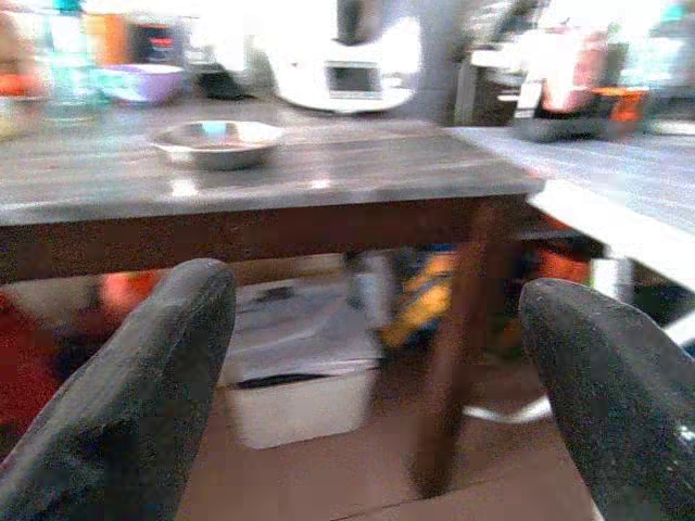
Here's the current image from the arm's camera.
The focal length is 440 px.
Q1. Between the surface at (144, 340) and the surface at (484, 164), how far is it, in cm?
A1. Approx. 58.8 cm

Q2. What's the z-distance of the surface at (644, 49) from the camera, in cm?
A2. Approx. 86.7 cm

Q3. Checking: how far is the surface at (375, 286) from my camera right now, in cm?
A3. Approx. 109.4 cm

